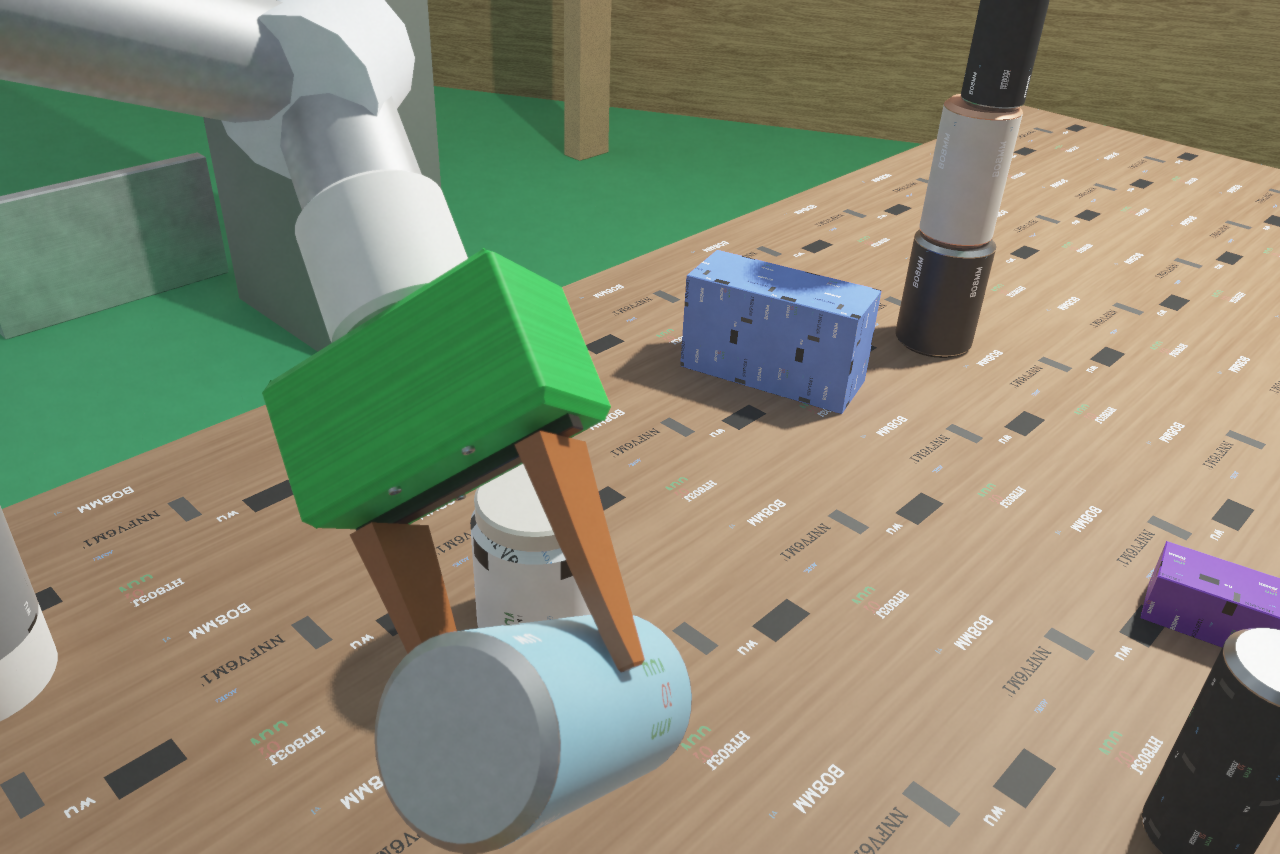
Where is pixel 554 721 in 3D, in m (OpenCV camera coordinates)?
(-0.025, 0.087, 0.301)

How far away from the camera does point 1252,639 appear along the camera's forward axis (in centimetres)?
48.8

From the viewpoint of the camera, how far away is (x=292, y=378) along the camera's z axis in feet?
1.283

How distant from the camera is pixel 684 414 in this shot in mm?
880

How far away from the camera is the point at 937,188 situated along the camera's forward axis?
2.979 feet

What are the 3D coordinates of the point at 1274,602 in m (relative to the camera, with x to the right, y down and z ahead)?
(0.404, 0.112, 0.652)

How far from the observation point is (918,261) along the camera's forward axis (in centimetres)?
94.5

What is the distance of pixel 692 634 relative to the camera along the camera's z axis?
66.2 centimetres

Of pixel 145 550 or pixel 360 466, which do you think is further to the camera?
pixel 145 550

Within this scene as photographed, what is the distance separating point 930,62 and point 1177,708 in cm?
325.3

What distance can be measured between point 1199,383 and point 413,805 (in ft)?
2.919

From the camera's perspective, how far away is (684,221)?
2956 millimetres

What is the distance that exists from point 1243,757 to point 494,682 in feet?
1.245

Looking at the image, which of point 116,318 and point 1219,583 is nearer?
point 1219,583

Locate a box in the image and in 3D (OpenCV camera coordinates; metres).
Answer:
(778, 329), at (0.119, -0.084, 0.878)

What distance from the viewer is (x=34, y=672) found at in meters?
0.596

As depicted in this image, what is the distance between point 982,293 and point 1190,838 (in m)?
0.547

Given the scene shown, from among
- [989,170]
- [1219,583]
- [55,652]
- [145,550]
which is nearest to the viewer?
[55,652]
